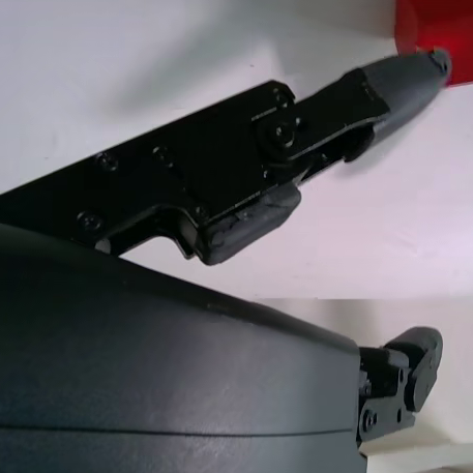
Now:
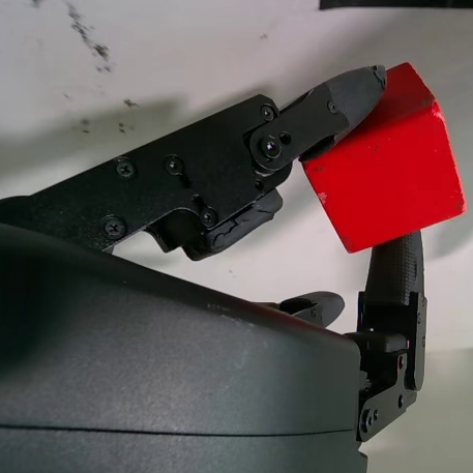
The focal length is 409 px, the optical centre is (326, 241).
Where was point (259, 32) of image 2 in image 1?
out of view
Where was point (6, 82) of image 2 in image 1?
out of view
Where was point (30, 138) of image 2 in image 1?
out of view
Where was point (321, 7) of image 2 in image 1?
out of view
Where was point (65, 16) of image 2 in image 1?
out of view
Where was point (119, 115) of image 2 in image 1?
out of view
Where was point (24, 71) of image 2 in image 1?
out of view
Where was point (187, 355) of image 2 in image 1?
on the gripper
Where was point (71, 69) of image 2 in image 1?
out of view
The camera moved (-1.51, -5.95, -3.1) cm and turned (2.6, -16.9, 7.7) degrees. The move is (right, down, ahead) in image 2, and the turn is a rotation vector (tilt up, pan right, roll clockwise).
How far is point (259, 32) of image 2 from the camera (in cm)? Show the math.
Match in image 1: out of view, so can't triangulate
Depth by eye ≈ 19.5 cm
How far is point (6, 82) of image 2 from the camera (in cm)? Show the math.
Match in image 1: out of view, so can't triangulate
Depth by eye ≈ 20.5 cm
